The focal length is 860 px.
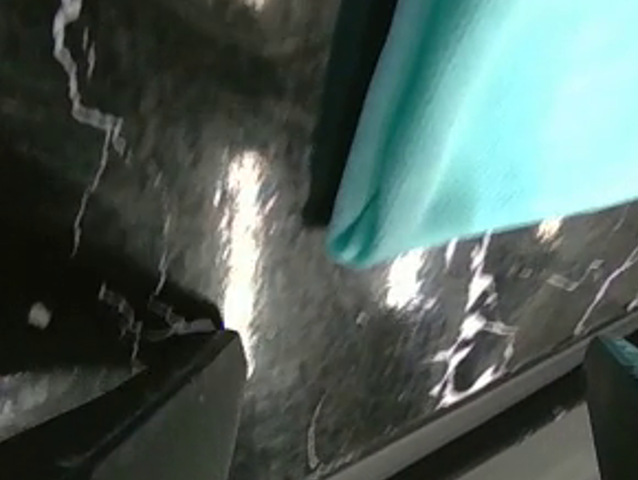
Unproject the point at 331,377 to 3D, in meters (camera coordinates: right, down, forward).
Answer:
(0.003, 0.029, 0.181)

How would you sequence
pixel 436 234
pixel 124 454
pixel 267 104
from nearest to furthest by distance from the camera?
pixel 124 454, pixel 267 104, pixel 436 234

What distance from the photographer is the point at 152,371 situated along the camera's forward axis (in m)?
0.124

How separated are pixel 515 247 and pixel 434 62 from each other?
3.08 inches

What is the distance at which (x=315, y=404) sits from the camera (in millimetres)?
184

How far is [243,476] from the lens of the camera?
0.185 metres

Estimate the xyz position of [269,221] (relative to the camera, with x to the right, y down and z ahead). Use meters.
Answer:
(-0.008, -0.003, 0.141)

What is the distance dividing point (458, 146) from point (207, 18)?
4.9 centimetres

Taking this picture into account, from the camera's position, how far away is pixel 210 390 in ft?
0.444

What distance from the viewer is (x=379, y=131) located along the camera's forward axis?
0.134 meters

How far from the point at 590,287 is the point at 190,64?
0.511 ft

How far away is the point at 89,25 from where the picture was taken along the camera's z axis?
0.335ft

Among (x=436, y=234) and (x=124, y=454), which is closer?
(x=124, y=454)

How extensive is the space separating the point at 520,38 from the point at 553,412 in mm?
180

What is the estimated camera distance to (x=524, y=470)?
29.0 cm

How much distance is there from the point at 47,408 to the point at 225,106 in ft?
0.182

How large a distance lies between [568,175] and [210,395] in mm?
82

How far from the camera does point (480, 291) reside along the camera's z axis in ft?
0.645

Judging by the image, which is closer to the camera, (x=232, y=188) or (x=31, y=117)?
(x=31, y=117)

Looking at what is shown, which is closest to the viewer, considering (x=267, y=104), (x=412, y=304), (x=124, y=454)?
(x=124, y=454)

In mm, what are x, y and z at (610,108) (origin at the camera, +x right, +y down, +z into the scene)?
(56, -25, 160)

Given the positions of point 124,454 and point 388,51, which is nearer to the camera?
point 124,454

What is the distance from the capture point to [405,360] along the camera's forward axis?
196mm
